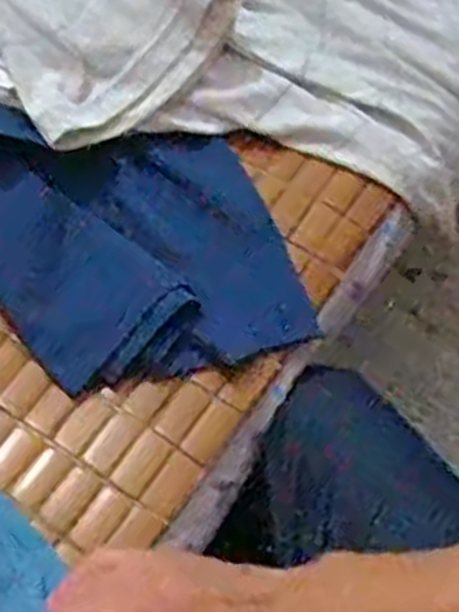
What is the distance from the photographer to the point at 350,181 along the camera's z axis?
658 millimetres

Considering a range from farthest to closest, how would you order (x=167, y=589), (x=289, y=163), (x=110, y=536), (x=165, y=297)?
(x=289, y=163) → (x=165, y=297) → (x=110, y=536) → (x=167, y=589)

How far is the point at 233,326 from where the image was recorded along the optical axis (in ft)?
1.94

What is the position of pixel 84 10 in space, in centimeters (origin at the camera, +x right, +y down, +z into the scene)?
(-10.0, -20.4, 63.3)

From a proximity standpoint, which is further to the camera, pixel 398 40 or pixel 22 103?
pixel 398 40

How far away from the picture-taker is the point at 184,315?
591 millimetres

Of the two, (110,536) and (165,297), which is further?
(165,297)

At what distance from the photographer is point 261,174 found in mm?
647

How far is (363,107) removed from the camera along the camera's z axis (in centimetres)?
67.9

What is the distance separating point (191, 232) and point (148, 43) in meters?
0.14

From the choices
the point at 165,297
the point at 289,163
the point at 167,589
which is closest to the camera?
the point at 167,589

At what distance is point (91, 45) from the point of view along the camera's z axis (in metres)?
0.63

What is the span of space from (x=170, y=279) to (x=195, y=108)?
130 millimetres

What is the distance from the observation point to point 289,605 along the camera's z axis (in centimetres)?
40.6

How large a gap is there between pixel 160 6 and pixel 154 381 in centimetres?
26.0

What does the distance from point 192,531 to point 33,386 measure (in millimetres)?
130

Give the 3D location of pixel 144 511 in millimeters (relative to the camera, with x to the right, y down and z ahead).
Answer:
(-49, 117, 536)

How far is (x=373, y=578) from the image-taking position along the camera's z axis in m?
0.42

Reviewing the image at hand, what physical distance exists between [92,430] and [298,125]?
259 mm

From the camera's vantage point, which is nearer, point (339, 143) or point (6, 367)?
point (6, 367)

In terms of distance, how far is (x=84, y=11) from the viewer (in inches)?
24.90

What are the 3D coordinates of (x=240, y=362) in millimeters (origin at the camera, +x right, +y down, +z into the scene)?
(6, 35, 585)

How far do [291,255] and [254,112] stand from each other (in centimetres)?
10.8
